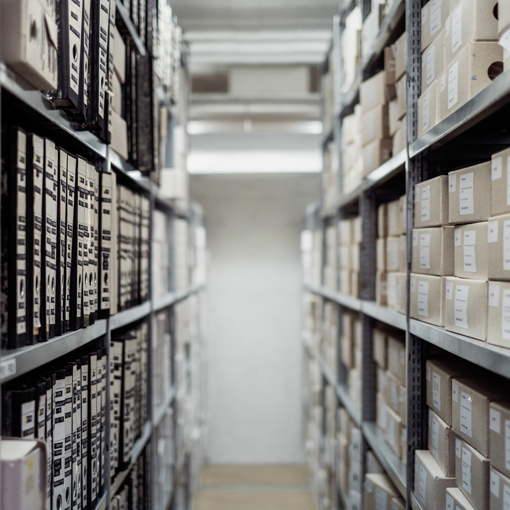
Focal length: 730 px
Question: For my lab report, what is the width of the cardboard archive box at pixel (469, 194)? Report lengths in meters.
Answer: 0.110 m

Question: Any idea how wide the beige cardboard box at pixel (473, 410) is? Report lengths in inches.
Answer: 4.0 in

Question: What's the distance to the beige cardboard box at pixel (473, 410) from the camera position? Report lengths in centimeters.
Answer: 134.4 cm

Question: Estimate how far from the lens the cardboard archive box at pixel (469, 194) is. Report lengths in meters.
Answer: 1.346 m

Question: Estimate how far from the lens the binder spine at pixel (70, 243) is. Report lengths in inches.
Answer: 52.6 in

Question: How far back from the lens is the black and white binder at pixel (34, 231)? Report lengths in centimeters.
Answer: 118.9 cm

